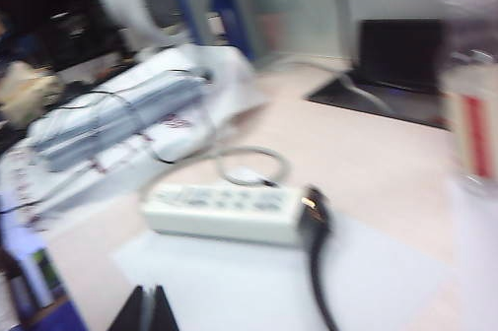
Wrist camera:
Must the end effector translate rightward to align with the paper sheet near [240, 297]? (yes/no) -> yes
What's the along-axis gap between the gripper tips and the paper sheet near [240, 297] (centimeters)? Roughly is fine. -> 21 centimeters along the approach axis.
